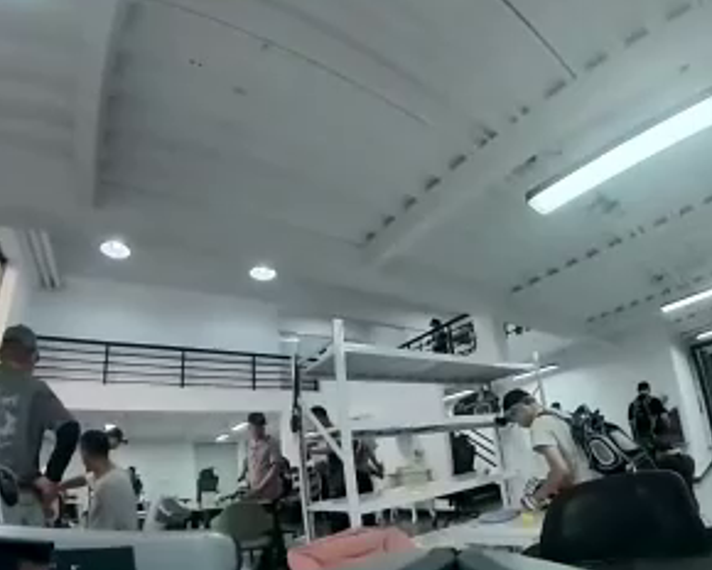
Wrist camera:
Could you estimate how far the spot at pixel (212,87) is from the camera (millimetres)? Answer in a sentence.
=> From the lens, the spot at pixel (212,87) is about 1858 mm away.
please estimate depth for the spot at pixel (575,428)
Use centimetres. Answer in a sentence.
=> In camera coordinates, the spot at pixel (575,428) has a depth of 156.9 cm.
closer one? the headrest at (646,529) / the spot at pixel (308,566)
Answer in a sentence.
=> From the camera's viewpoint, the closer of the headrest at (646,529) and the spot at pixel (308,566) is the headrest at (646,529).
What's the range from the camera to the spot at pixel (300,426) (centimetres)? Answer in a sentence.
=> Seen from the camera, the spot at pixel (300,426) lies at a depth of 226.9 cm.
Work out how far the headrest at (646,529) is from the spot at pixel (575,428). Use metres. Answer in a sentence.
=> Measured point to point, the headrest at (646,529) and the spot at pixel (575,428) are 1.270 m apart.
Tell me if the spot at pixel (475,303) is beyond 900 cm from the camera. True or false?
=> false
